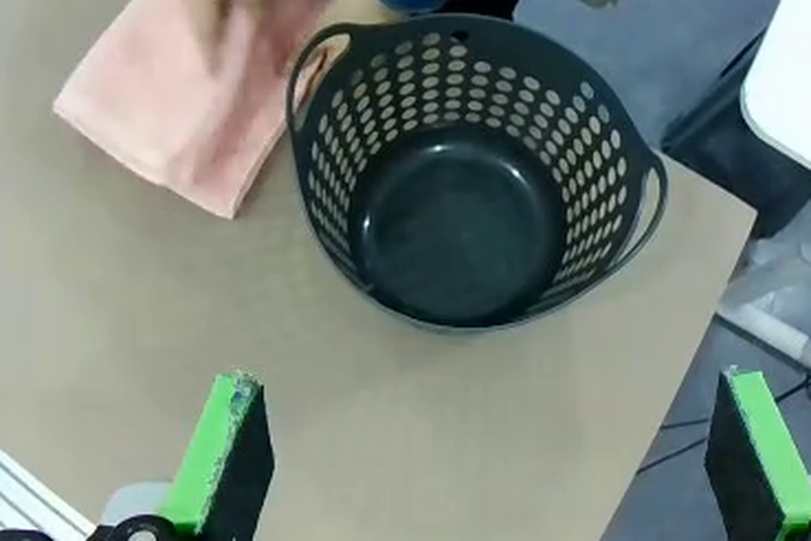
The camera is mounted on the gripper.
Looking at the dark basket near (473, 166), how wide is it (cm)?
27.2 cm.
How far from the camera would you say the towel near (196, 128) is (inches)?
27.5 in.
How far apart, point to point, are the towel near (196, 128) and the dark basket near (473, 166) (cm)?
26.4 cm.
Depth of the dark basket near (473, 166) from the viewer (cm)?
76.3 cm.
